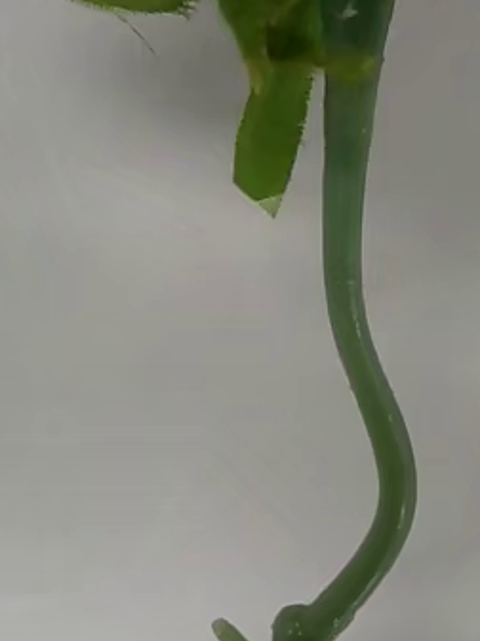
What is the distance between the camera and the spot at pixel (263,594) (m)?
0.168
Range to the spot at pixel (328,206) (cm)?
14.4
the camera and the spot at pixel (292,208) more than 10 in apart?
No.
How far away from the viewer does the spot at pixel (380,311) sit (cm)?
15.2
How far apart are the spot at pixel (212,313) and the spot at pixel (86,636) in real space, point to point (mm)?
83
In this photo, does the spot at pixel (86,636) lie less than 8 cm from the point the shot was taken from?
No.
